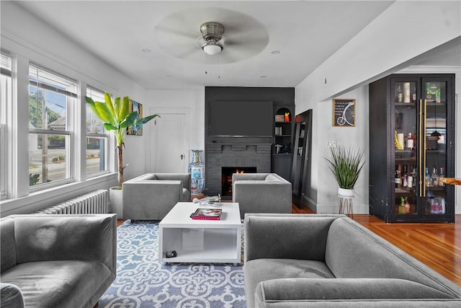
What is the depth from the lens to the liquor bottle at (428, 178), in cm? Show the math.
Edges: (427, 167), (427, 187)
True span parallel to the image plane: about 30.7 cm
Apparent span = 187 - 167 = 20 px
Focal length: about 240 px
Distance from the camera = focal length * true span / apparent span = 240 * 30.7 / 20 = 368.4 cm
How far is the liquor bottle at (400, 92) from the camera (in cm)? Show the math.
Edges: (399, 84), (400, 102)
True span parallel to the image plane: about 29.6 cm
Apparent span = sqrt((400 - 399)^2 + (102 - 84)^2) = 18 px
Distance from the camera = focal length * true span / apparent span = 240 * 29.6 / 18 = 394.7 cm
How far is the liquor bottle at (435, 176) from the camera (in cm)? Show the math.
Edges: (435, 167), (435, 185)
True span parallel to the image plane: about 28.2 cm
Apparent span = 185 - 167 = 18 px
Distance from the camera = focal length * true span / apparent span = 240 * 28.2 / 18 = 376.0 cm
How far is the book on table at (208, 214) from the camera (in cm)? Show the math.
Edges: (191, 214), (222, 214)
True span parallel to the image plane: about 32.9 cm
Apparent span = 222 - 191 = 31 px
Distance from the camera = focal length * true span / apparent span = 240 * 32.9 / 31 = 254.7 cm
